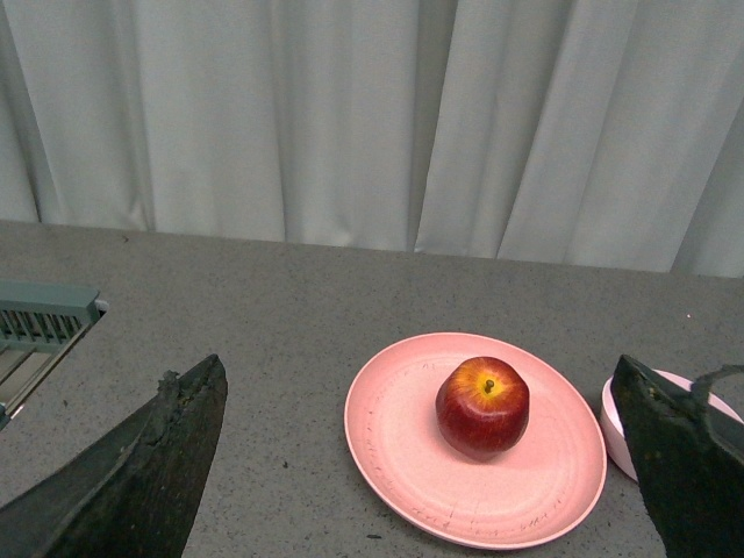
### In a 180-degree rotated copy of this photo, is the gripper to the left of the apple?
no

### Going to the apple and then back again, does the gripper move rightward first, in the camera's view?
yes

